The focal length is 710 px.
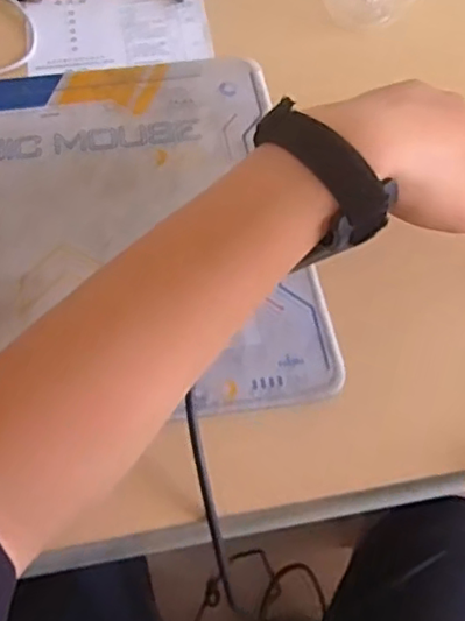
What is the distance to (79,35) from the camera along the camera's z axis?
1.601 feet

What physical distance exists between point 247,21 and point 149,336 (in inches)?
12.07

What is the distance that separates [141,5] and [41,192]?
180mm

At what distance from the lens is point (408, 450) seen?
1.402 ft

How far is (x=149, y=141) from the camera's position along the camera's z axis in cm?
45.4

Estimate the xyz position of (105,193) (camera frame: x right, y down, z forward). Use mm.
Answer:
(-78, -72, 429)

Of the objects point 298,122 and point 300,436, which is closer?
point 298,122

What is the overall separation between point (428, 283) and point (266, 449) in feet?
0.46

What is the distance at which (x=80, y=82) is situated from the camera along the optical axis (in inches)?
18.36

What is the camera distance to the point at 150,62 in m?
0.48

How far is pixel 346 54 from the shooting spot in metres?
0.50

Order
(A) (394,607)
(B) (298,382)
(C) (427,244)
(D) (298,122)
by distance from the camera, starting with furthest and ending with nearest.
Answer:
(A) (394,607), (C) (427,244), (B) (298,382), (D) (298,122)

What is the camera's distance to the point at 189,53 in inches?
19.29

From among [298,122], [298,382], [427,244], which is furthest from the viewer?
[427,244]

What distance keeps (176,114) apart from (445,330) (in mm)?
216

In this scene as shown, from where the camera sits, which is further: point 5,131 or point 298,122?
point 5,131

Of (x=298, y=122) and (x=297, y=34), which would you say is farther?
(x=297, y=34)

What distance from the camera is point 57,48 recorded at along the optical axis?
1.572 ft

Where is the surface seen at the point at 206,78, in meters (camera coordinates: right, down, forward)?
(-0.017, -0.161, 0.479)

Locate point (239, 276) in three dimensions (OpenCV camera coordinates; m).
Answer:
(0.003, -0.015, 0.311)

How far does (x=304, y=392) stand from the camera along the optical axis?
0.41 m

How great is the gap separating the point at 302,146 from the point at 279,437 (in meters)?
0.18

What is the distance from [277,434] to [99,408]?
155mm
